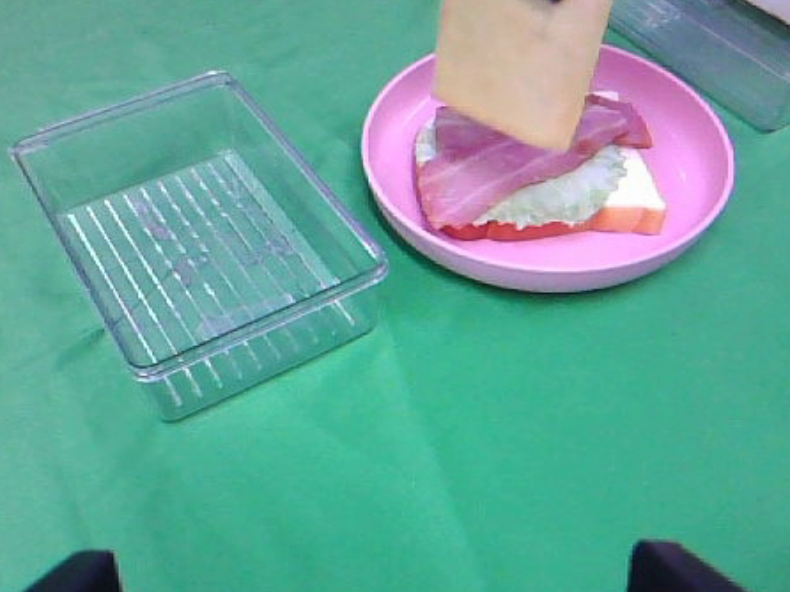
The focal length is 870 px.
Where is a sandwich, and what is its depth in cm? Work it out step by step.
Pixel: (486, 185)
Edge pixels: (415, 174), (643, 162)
Apparent span = √((643 − 415)² + (174 − 162)²) = 228 px
Actual span ≈ 13.1 cm
Depth = focal length × actual span / apparent span = 870 × 13.1 / 228 = 50.0 cm
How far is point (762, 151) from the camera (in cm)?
54.3
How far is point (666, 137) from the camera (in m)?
0.532
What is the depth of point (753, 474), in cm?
40.5
